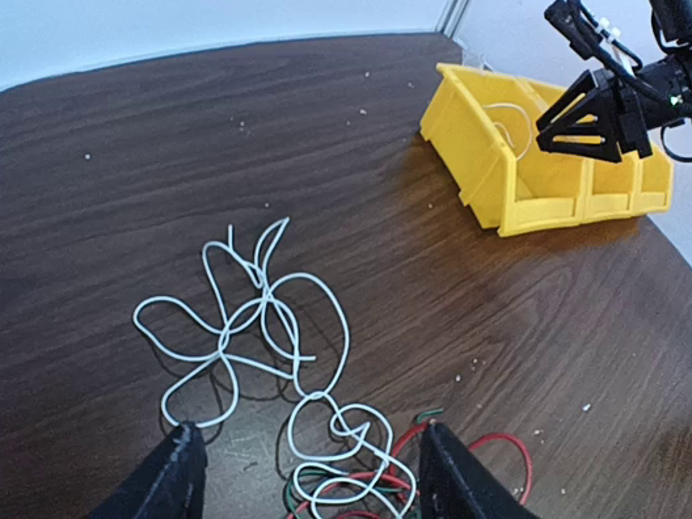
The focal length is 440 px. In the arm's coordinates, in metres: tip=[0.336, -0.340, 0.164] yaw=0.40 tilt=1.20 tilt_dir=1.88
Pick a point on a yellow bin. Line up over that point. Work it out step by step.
Yellow bin: at (515, 205)
Going straight down, the gripper lands at: (244, 507)
Error right in the picture ≈ 0.199 m
Error up in the picture ≈ 0.224 m
Picture right, in the arm's axes = (cos(yaw), sin(yaw)) = (cos(0.40), sin(0.40)) = (0.921, 0.389)
Picture up, in the arm's axes = (-sin(yaw), cos(yaw)) = (-0.389, 0.921)
Move = error right · picture right + error up · picture up = 0.199 · (0.921, 0.389) + 0.224 · (-0.389, 0.921) = (0.096, 0.284) m
Goal = tip + move = (0.336, -0.340) + (0.096, 0.284) = (0.432, -0.056) m
Length of the move = √(0.096² + 0.284²) = 0.300 m
Lined up before moving (within 0.02 m)? 0.300 ≥ 0.02, so no
